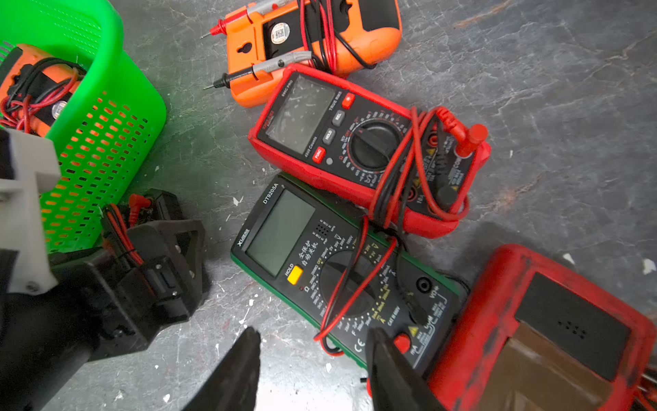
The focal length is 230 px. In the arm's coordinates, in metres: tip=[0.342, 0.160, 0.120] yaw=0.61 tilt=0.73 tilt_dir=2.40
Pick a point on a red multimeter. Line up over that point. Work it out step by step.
Red multimeter: at (329, 132)
Where the gripper would land: (336, 309)
Offset right in the picture: about -0.003 m
Offset up in the picture: about 0.120 m
Picture right, in the arm's axes = (cos(yaw), sin(yaw)) = (cos(0.61), sin(0.61)) = (0.820, 0.573)
Picture up, in the arm's axes = (-sin(yaw), cos(yaw)) = (-0.573, 0.820)
Move = offset right * picture right + offset up * picture up = -0.003 * (0.820, 0.573) + 0.120 * (-0.573, 0.820) = (-0.071, 0.097) m
Target = tip + move = (0.342, 0.160) + (-0.071, 0.097) = (0.271, 0.257) m
Distance to move = sqrt((-0.071)^2 + 0.097^2) = 0.120 m
Already lined up (within 0.02 m)? 0.120 >= 0.02, so no
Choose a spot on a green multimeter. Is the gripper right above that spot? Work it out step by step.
Green multimeter: at (295, 243)
Where the gripper would land: (336, 309)
Offset right in the picture: about -0.034 m
Offset up in the picture: about 0.044 m
Picture right, in the arm's axes = (cos(yaw), sin(yaw)) = (cos(0.61), sin(0.61)) = (0.820, 0.573)
Picture up, in the arm's axes = (-sin(yaw), cos(yaw)) = (-0.573, 0.820)
Move = offset right * picture right + offset up * picture up = -0.034 * (0.820, 0.573) + 0.044 * (-0.573, 0.820) = (-0.053, 0.017) m
Target = tip + move = (0.342, 0.160) + (-0.053, 0.017) = (0.289, 0.177) m
Distance to move = sqrt((-0.053)^2 + 0.017^2) = 0.056 m
Lined up (within 0.02 m)? 0.056 >= 0.02, so no
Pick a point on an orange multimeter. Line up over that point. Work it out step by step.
Orange multimeter: at (261, 27)
Where the gripper would land: (336, 309)
Offset right in the picture: about -0.071 m
Offset up in the picture: about 0.239 m
Picture right, in the arm's axes = (cos(yaw), sin(yaw)) = (cos(0.61), sin(0.61)) = (0.820, 0.573)
Picture up, in the arm's axes = (-sin(yaw), cos(yaw)) = (-0.573, 0.820)
Move = offset right * picture right + offset up * picture up = -0.071 * (0.820, 0.573) + 0.239 * (-0.573, 0.820) = (-0.195, 0.155) m
Target = tip + move = (0.342, 0.160) + (-0.195, 0.155) = (0.147, 0.315) m
Distance to move = sqrt((-0.195)^2 + 0.155^2) = 0.249 m
Already lined up (within 0.02 m)? 0.249 >= 0.02, so no
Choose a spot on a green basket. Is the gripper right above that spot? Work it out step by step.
Green basket: at (108, 126)
Where the gripper would land: (336, 309)
Offset right in the picture: about -0.195 m
Offset up in the picture: about 0.136 m
Picture right, in the arm's axes = (cos(yaw), sin(yaw)) = (cos(0.61), sin(0.61)) = (0.820, 0.573)
Picture up, in the arm's axes = (-sin(yaw), cos(yaw)) = (-0.573, 0.820)
Move = offset right * picture right + offset up * picture up = -0.195 * (0.820, 0.573) + 0.136 * (-0.573, 0.820) = (-0.238, 0.000) m
Target = tip + move = (0.342, 0.160) + (-0.238, 0.000) = (0.104, 0.160) m
Distance to move = sqrt((-0.238)^2 + 0.000^2) = 0.238 m
Lined up (within 0.02 m)? 0.238 >= 0.02, so no
